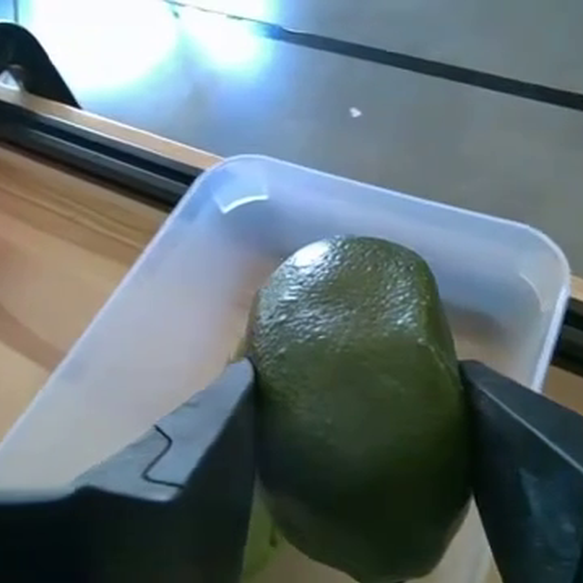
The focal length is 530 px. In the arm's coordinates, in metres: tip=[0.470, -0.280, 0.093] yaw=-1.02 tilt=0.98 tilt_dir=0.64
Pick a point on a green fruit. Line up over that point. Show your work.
Green fruit: at (361, 444)
Spot straight below the gripper: (368, 385)
Gap right in the picture ≈ -0.002 m
Gap up in the picture ≈ -0.017 m
Picture right, in the arm's axes = (cos(yaw), sin(yaw)) = (cos(-1.02), sin(-1.02)) = (0.523, -0.852)
Picture up, in the arm's axes = (-sin(yaw), cos(yaw)) = (0.852, 0.523)
Move = gap right × picture right + gap up × picture up = -0.002 × (0.523, -0.852) + (-0.017) × (0.852, 0.523) = (-0.016, -0.007) m
New position = tip + move = (0.470, -0.280) + (-0.016, -0.007) = (0.454, -0.287) m
Length of the move = √((-0.016)² + (-0.007)²) = 0.017 m
Lined up to begin with (within 0.02 m)? 0.017 < 0.02, so yes
